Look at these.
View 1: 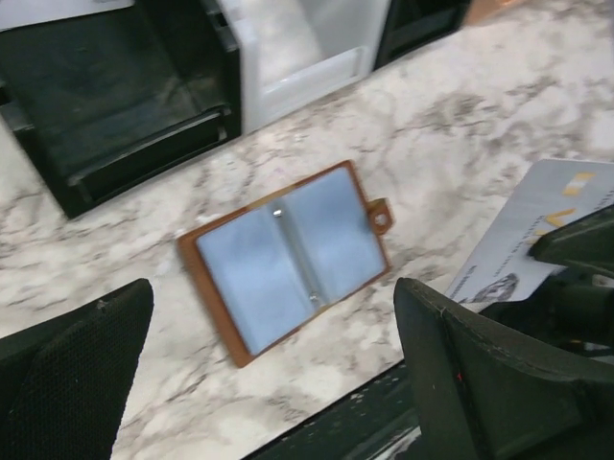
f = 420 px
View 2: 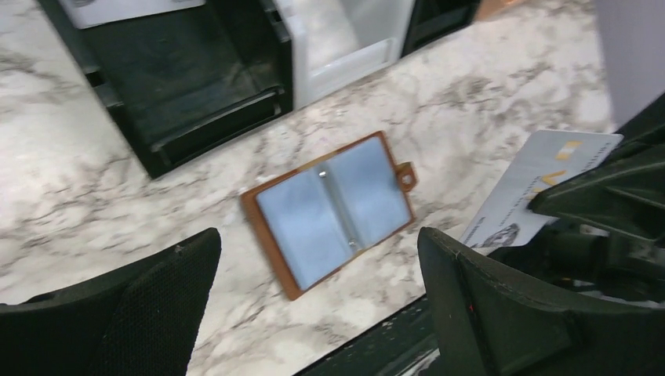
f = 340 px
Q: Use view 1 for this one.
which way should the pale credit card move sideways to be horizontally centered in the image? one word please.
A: left
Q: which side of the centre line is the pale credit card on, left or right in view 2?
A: right
